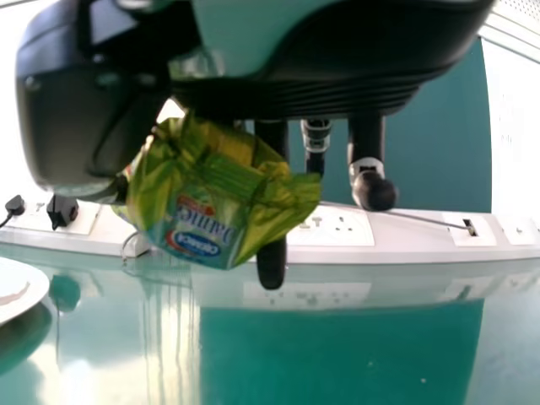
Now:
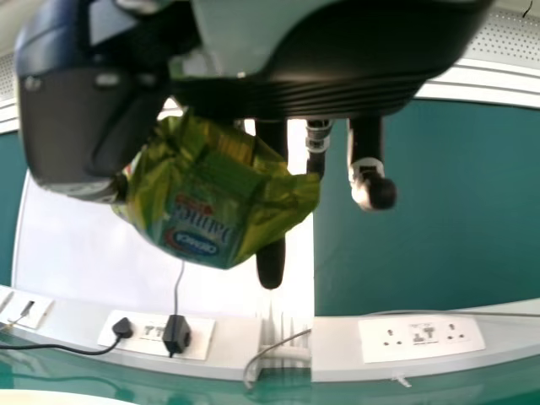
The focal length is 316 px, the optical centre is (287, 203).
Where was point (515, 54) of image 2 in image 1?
out of view
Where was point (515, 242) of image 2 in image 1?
[420, 151]
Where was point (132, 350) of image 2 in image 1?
[22, 227]
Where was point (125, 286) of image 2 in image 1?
[24, 167]
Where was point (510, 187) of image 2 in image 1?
[423, 97]
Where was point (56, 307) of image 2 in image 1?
out of view
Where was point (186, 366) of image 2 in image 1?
[71, 241]
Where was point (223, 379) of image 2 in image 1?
[104, 254]
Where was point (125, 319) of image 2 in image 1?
[18, 196]
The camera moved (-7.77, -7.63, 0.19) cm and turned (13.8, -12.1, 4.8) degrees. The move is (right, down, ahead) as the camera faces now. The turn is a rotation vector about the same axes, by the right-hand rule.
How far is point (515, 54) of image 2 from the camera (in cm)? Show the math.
Match in image 1: out of view, so can't triangulate
Estimated depth ~ 68.1 cm
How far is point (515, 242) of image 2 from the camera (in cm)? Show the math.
Match in image 1: (420, 151)
Lens distortion: too large to triangulate
Estimated depth ~ 57.6 cm
